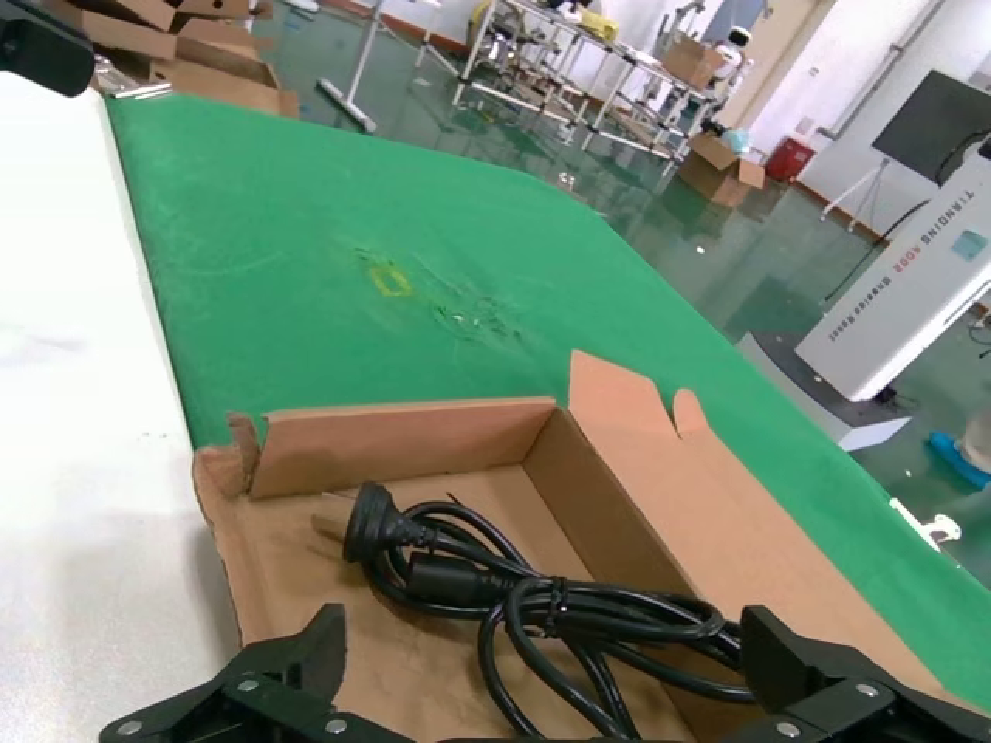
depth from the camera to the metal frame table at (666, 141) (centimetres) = 519
